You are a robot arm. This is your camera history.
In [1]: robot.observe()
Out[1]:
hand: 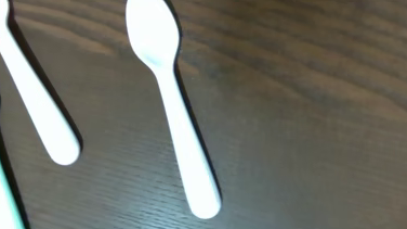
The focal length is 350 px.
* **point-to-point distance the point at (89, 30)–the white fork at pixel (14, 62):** 5.6 centimetres.
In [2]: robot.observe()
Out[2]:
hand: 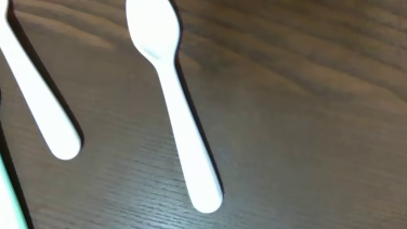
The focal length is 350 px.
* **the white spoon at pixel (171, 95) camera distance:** 24.1 centimetres.
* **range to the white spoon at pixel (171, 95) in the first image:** 24.1 centimetres.
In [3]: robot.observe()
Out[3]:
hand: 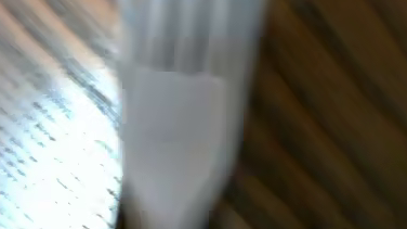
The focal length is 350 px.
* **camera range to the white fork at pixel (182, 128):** 8.0 centimetres.
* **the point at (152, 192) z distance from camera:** 8.5 centimetres.
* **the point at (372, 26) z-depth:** 7.5 centimetres.
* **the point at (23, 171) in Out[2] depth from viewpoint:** 25.4 centimetres.
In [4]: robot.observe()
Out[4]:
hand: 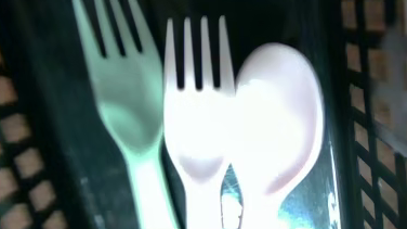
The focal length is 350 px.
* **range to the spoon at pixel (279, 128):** 11.2 centimetres.
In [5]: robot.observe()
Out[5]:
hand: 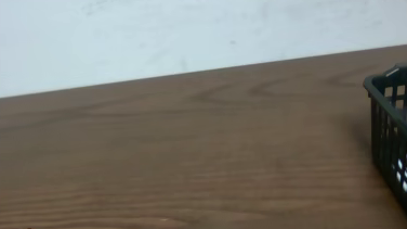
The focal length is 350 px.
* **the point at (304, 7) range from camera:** 56.6 centimetres.
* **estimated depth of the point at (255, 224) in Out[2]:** 24.5 centimetres.
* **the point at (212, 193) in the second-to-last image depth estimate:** 11.9 centimetres.
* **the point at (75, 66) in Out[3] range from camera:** 8.0 centimetres.
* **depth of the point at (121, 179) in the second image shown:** 25.0 centimetres.
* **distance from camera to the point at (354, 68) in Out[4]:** 9.9 centimetres.
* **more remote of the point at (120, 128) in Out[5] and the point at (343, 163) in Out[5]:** The point at (120, 128) in Out[5].
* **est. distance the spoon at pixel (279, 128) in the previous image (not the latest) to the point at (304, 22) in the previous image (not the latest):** 3.5 centimetres.
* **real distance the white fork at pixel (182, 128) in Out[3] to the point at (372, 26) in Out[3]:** 4.7 centimetres.
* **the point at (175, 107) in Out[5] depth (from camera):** 52.3 centimetres.
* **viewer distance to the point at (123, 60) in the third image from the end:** 7.8 centimetres.
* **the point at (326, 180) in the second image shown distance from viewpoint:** 24.1 centimetres.
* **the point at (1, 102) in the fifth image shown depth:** 63.7 centimetres.
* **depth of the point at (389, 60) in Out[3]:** 7.7 centimetres.
